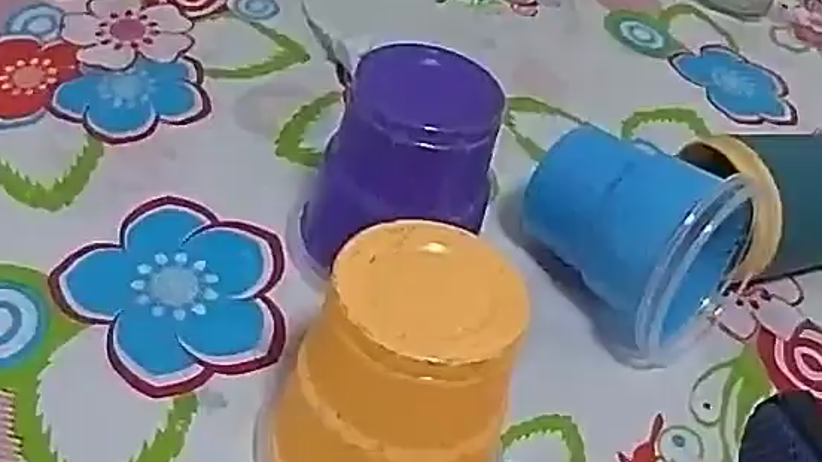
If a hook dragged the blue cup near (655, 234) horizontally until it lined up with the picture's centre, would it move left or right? left
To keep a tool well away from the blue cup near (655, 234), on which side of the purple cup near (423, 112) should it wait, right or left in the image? left
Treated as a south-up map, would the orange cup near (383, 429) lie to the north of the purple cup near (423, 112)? yes
